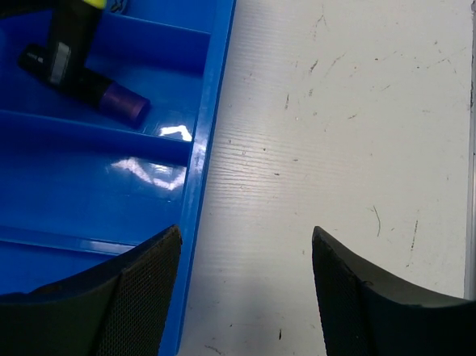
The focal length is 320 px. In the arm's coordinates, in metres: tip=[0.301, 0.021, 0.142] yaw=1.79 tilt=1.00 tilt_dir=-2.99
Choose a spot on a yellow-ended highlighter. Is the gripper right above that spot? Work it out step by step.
Yellow-ended highlighter: at (76, 18)
Where the gripper would land: (236, 233)
Error right in the image ≈ -0.111 m
Error up in the image ≈ 0.141 m
Image right, in the arm's axes = (cos(yaw), sin(yaw)) = (cos(1.79), sin(1.79)) = (-0.217, 0.976)
Image up, in the arm's axes = (-sin(yaw), cos(yaw)) = (-0.976, -0.217)
Move = error right * image right + error up * image up = -0.111 * (-0.217, 0.976) + 0.141 * (-0.976, -0.217) = (-0.114, -0.139) m
New position = tip + move = (0.301, 0.021) + (-0.114, -0.139) = (0.187, -0.118) m
Length of the move = sqrt((-0.114)^2 + (-0.139)^2) = 0.180 m
Lined up (within 0.02 m)? 0.180 >= 0.02, so no
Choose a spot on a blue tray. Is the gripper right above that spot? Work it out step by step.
Blue tray: at (92, 185)
Where the gripper would land: (236, 233)
Error right in the image ≈ -0.121 m
Error up in the image ≈ 0.038 m
Image right, in the arm's axes = (cos(yaw), sin(yaw)) = (cos(1.79), sin(1.79)) = (-0.217, 0.976)
Image up, in the arm's axes = (-sin(yaw), cos(yaw)) = (-0.976, -0.217)
Move = error right * image right + error up * image up = -0.121 * (-0.217, 0.976) + 0.038 * (-0.976, -0.217) = (-0.011, -0.126) m
New position = tip + move = (0.301, 0.021) + (-0.011, -0.126) = (0.290, -0.105) m
Length of the move = sqrt((-0.011)^2 + (-0.126)^2) = 0.126 m
Lined up (within 0.02 m)? 0.126 >= 0.02, so no
